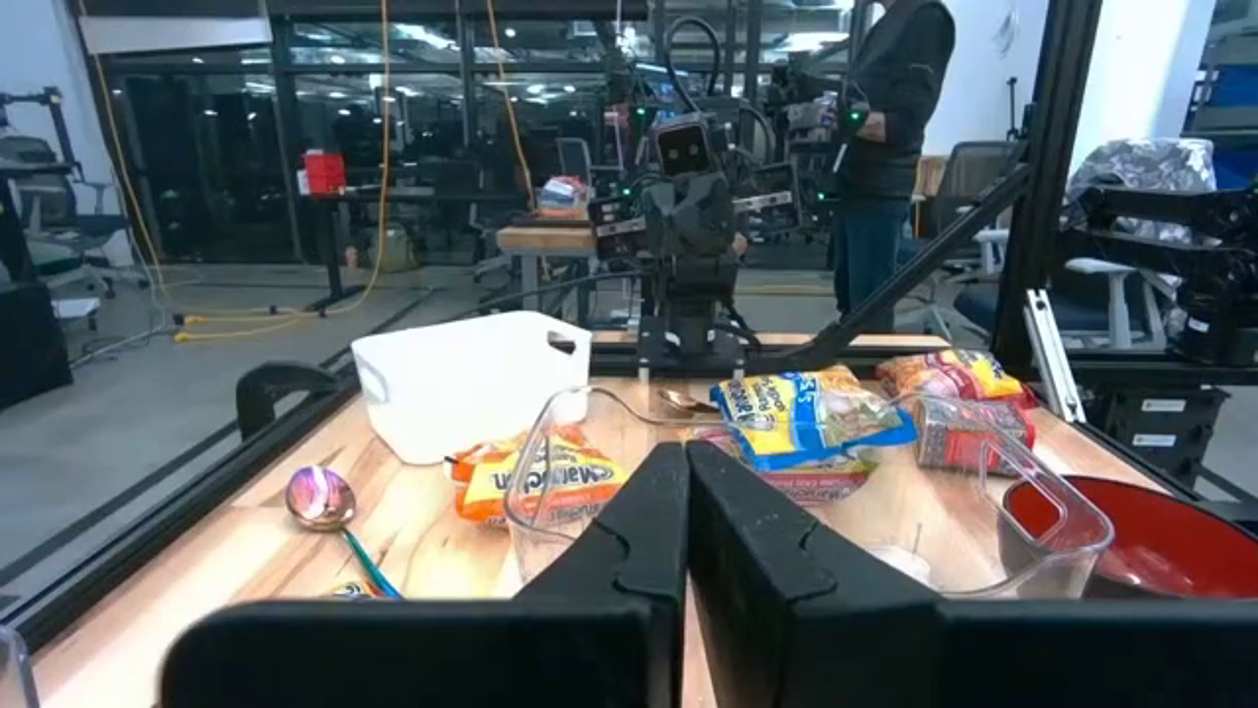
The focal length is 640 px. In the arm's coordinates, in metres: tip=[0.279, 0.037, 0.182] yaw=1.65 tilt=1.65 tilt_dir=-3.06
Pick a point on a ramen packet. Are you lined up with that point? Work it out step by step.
Ramen packet: pixel (586, 474)
Spot straight below the gripper: below the image
Offset right in the image ≈ -0.046 m
Offset up in the image ≈ 0.320 m
Image right, in the arm's axes = (cos(yaw), sin(yaw)) = (cos(1.65), sin(1.65)) = (-0.079, 0.997)
Image up, in the arm's axes = (-sin(yaw), cos(yaw)) = (-0.997, -0.079)
Move = offset right · image right + offset up · image up = -0.046 · (-0.079, 0.997) + 0.320 · (-0.997, -0.079) = (-0.315, -0.071) m
Target = tip + move = (0.279, 0.037) + (-0.315, -0.071) = (-0.036, -0.034) m
Distance to move = √((-0.315)² + (-0.071)²) = 0.323 m
Lined up (within 0.02 m)? 0.323 ≥ 0.02, so no
